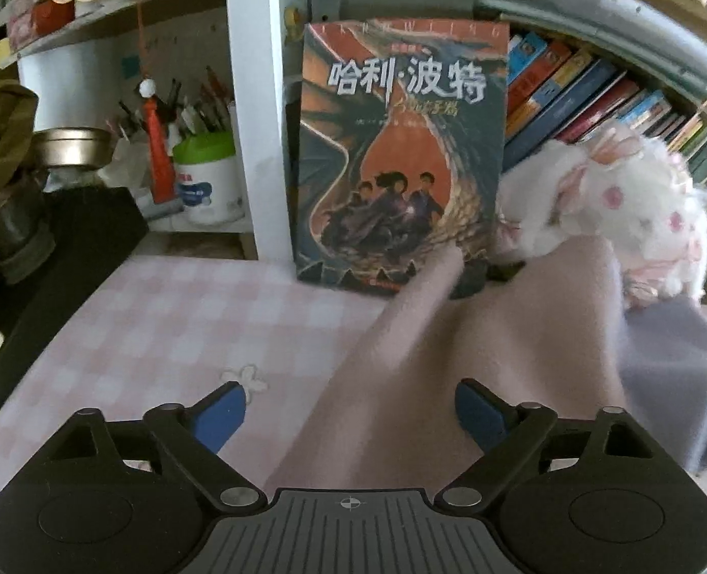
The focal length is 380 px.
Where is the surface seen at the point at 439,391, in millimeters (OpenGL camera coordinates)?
(38, -46, -160)

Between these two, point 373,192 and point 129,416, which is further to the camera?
point 373,192

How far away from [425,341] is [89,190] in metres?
0.45

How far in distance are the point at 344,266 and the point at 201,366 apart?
0.14m

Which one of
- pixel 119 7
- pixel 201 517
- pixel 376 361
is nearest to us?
pixel 201 517

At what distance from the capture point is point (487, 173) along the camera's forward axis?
25.7 cm

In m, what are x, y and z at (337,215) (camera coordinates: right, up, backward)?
(-0.013, 0.059, -0.313)

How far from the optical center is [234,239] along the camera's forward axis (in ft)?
1.41

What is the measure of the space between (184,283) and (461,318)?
0.893 feet

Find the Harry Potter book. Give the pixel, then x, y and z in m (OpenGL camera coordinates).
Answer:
(403, 157), at (0.038, 0.099, -0.276)

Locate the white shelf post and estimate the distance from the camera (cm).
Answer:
(255,112), 29.2 cm

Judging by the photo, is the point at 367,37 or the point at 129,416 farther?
the point at 367,37

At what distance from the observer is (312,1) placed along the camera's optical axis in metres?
0.44

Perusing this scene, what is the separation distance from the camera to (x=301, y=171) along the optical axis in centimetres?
31.0

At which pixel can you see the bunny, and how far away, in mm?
[625,206], 232 mm

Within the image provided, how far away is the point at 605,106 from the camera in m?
0.30

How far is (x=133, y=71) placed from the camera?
0.54 m

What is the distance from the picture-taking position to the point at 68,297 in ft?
0.99

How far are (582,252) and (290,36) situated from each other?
0.30 m

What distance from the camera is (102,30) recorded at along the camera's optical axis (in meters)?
0.39
